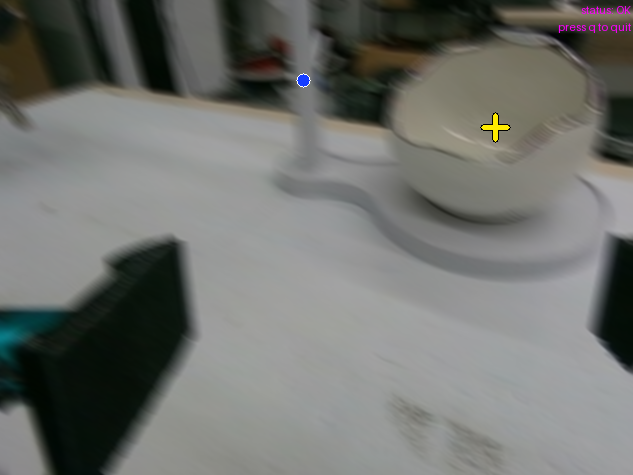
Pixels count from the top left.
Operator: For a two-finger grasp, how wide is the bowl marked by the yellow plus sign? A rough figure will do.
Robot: Looks like 121 mm.
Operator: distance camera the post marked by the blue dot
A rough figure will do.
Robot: It's about 319 mm away.
